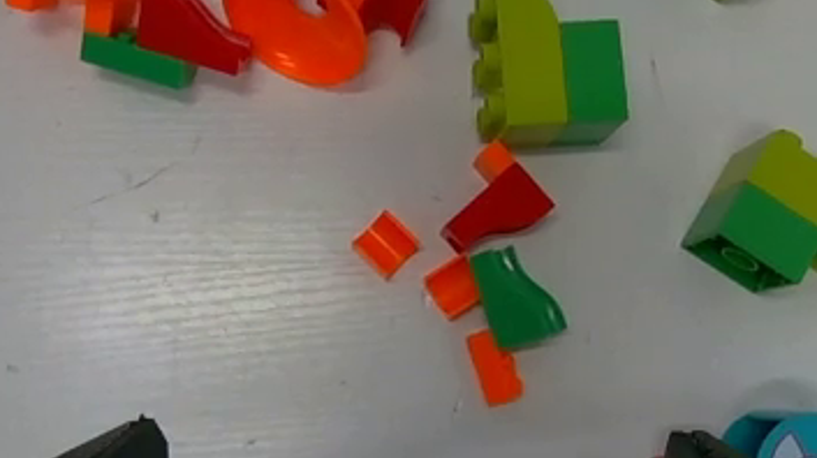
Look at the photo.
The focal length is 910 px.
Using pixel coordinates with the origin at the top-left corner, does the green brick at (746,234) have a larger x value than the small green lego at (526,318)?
yes
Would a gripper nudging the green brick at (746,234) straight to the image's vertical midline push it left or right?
left
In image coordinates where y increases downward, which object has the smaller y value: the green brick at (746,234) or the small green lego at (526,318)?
the green brick
